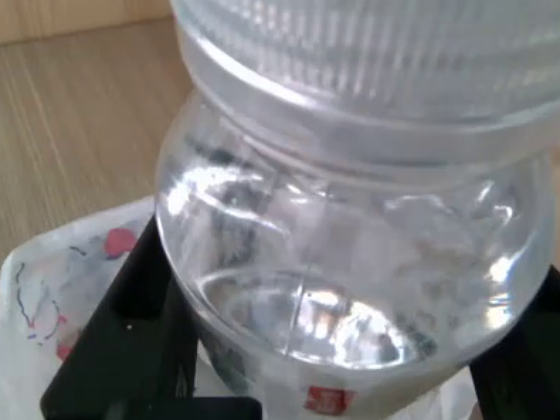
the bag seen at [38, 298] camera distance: 30.8 centimeters
